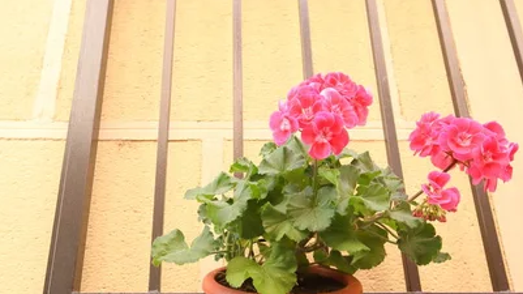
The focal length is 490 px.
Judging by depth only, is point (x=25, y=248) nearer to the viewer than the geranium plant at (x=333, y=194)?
nope
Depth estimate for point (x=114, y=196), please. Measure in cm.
Seen from the camera, point (x=114, y=196) lies at a depth of 87.0 cm.
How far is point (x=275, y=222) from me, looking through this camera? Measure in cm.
Seen from the camera, point (x=275, y=222) lies at a depth of 58.7 cm.
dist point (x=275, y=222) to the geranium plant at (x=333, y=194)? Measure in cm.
Measured in 3D, the distance from point (x=275, y=222) to the geranium plant at (x=333, y=194) is 7.7 cm.
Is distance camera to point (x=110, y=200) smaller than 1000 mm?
yep
